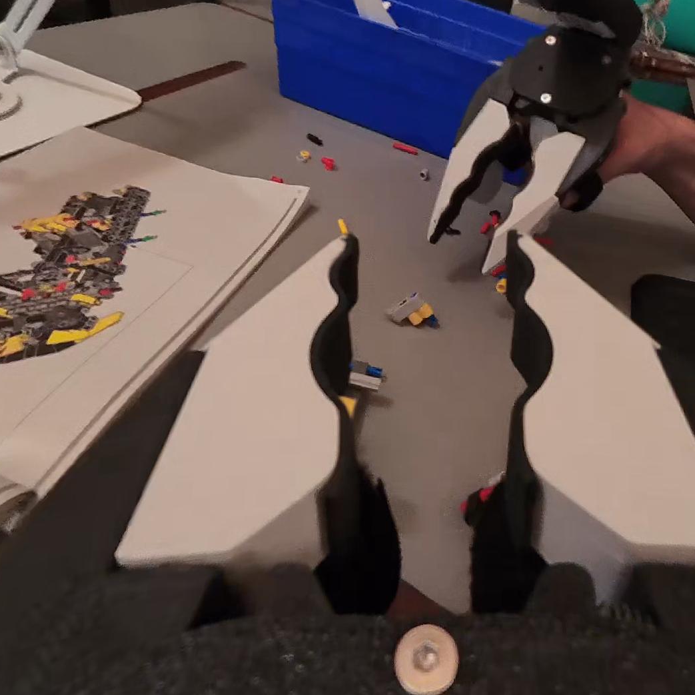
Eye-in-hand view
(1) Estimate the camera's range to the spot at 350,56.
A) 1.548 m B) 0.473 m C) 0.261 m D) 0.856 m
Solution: B
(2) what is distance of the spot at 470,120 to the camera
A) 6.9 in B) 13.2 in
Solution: B
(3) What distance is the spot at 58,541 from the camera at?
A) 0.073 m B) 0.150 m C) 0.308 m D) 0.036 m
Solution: A
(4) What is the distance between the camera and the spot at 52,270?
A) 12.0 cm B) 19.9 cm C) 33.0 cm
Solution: C
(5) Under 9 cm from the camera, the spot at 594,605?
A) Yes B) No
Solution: A
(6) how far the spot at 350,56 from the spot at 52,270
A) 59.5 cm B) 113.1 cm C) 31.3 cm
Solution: C
